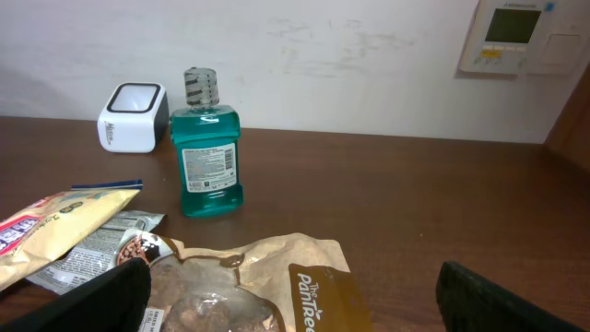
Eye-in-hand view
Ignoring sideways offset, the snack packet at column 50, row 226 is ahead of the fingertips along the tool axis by 5.8 in.
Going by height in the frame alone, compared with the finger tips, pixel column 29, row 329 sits lower.
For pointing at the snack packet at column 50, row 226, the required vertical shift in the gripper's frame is down.
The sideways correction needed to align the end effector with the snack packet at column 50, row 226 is 8.7 in to the left.
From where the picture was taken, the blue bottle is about 12.6 in away.
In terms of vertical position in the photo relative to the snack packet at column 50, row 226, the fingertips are further down.
